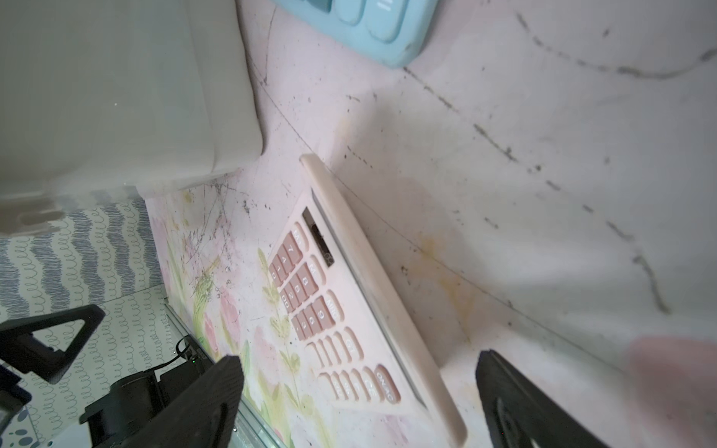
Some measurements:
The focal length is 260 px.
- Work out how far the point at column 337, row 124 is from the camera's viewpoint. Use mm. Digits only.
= 151
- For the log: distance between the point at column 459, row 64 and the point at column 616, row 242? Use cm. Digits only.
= 7.9
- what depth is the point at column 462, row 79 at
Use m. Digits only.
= 0.102
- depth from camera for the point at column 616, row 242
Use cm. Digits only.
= 8.2
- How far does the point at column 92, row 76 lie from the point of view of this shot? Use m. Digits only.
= 0.120
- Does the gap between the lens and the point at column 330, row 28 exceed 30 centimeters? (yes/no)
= no
